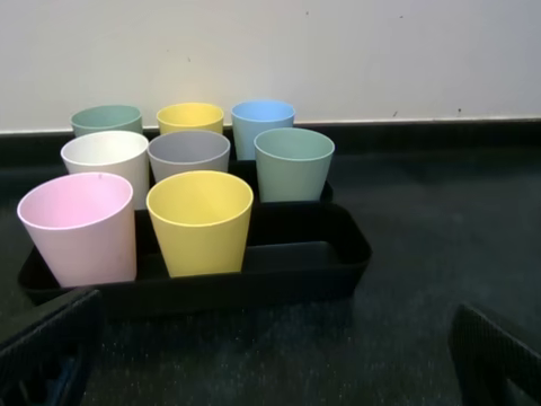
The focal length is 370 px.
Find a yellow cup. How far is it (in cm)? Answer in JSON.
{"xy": [200, 202], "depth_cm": 29.7}
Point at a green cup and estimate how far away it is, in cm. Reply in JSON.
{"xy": [104, 117], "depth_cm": 42.8}
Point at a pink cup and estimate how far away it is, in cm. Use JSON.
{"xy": [77, 210], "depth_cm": 28.0}
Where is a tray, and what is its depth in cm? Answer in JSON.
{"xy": [307, 257], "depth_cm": 34.1}
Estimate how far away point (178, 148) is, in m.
0.37
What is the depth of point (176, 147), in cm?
36.5
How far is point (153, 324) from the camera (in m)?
0.28
